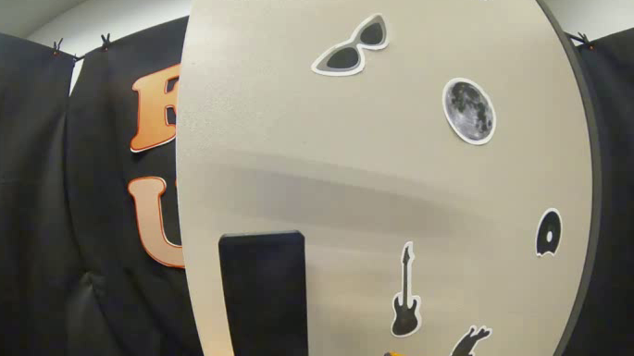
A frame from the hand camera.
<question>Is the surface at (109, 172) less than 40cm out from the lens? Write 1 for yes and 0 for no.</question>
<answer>0</answer>
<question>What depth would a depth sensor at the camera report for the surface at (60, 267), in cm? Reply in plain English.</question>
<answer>I'd say 64cm.</answer>
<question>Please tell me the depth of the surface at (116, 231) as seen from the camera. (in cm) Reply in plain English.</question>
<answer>77cm, roughly.</answer>
